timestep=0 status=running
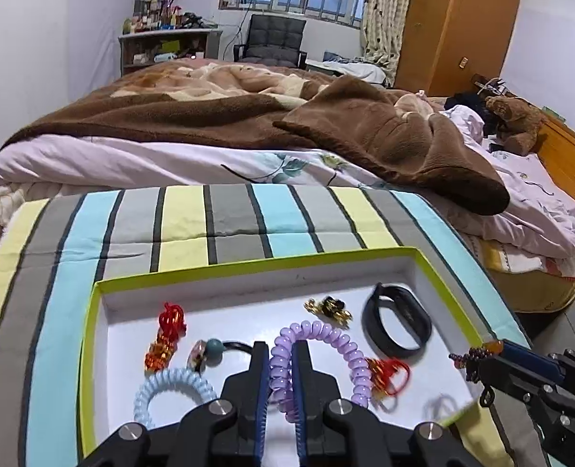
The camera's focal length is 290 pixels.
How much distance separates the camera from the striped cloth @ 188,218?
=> 28.2 centimetres
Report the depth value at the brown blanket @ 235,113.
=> 64.7 centimetres
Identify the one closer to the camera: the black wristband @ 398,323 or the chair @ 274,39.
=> The black wristband
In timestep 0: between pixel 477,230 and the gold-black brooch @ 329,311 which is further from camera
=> Pixel 477,230
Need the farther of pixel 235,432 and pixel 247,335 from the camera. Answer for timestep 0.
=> Pixel 247,335
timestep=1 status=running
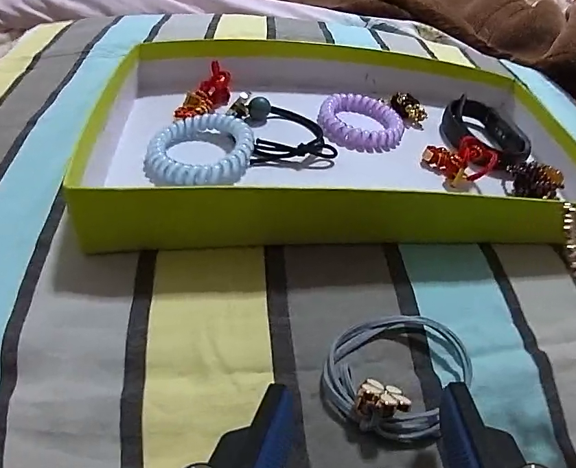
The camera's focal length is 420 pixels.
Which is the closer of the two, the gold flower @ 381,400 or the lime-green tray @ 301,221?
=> The gold flower
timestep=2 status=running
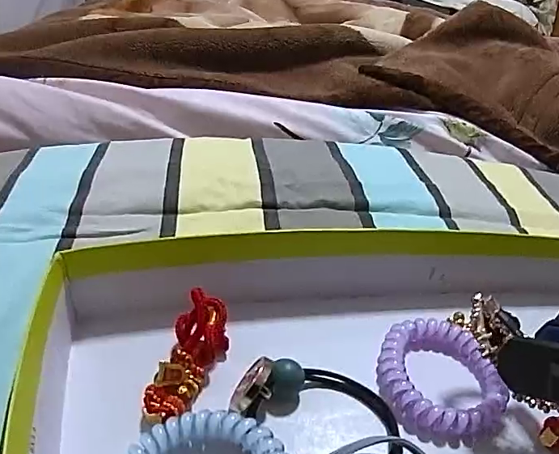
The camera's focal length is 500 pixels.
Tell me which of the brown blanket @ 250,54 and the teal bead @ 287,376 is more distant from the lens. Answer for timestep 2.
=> The brown blanket
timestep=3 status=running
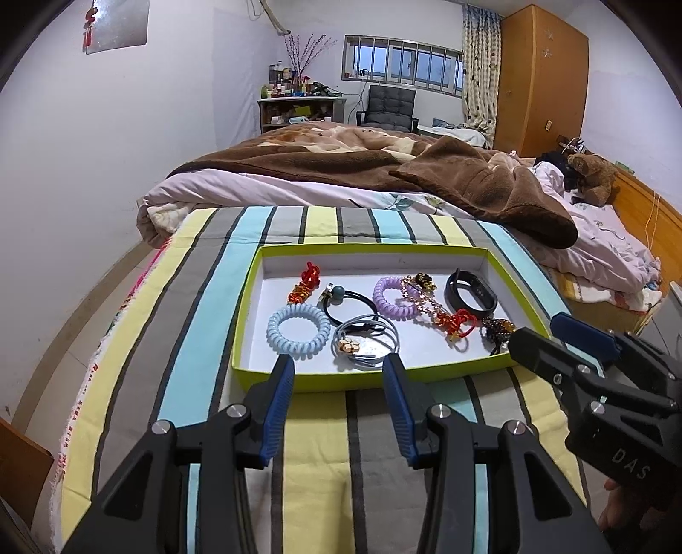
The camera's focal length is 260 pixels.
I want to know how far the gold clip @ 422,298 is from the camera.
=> 26.0 centimetres
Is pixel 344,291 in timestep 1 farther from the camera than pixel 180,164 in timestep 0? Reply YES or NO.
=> NO
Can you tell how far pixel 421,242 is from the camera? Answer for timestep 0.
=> 33.5 centimetres
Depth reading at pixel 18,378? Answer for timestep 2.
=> 12.6 centimetres
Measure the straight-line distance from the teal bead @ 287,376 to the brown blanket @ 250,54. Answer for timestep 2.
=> 57.7 centimetres
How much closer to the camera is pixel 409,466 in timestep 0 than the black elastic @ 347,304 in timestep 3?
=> 20.1 centimetres
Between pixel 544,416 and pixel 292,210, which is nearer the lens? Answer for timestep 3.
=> Pixel 544,416
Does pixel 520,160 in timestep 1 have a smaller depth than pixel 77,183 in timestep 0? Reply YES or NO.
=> YES
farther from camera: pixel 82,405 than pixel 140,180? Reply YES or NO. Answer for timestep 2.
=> NO
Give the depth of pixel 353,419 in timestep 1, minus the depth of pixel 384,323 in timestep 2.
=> -7.4 centimetres
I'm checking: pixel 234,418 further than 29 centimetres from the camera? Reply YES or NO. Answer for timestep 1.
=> NO
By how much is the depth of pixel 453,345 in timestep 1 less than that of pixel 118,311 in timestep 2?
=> 4.0 centimetres
